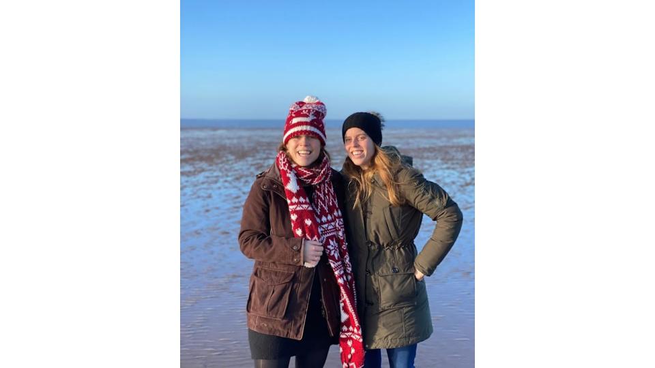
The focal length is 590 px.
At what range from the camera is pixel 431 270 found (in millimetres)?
2508

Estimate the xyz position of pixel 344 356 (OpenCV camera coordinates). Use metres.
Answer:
(0.07, 0.75, 2.55)

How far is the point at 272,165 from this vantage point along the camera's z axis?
2521 mm

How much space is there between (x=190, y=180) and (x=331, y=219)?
29.7 ft

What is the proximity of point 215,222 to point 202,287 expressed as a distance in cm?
230

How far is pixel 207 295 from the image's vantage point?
16.2 feet

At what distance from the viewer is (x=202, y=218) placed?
7586 mm

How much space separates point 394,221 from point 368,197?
15 cm

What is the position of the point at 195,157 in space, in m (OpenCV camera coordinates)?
(-3.59, -0.73, 16.05)

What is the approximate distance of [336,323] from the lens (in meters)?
2.52

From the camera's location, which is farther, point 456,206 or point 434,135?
point 434,135

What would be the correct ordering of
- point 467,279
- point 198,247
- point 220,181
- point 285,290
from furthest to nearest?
1. point 220,181
2. point 198,247
3. point 467,279
4. point 285,290

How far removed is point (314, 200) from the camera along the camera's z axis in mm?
2502

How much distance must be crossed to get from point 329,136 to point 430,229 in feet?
62.0

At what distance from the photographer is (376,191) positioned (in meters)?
2.52

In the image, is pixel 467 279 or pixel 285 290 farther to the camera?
pixel 467 279

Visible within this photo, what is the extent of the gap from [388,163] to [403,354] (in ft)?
2.75

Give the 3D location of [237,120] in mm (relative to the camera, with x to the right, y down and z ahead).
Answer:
(-9554, -6720, 62781)

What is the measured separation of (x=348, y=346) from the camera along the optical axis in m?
2.53

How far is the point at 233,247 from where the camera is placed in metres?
6.25

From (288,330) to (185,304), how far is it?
257cm

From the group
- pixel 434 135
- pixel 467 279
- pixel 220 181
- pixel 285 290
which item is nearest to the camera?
pixel 285 290

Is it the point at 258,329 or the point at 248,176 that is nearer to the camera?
the point at 258,329
